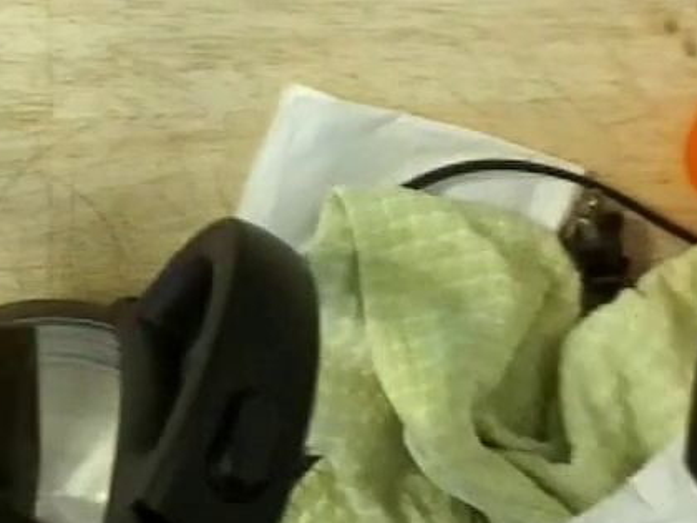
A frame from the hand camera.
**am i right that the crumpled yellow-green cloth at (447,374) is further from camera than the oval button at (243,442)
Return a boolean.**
True

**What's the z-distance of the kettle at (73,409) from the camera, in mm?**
432 mm

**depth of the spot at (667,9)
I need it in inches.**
22 in

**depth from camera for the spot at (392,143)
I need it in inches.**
20 in

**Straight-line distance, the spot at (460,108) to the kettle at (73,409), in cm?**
21 cm

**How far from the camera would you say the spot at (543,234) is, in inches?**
22 in

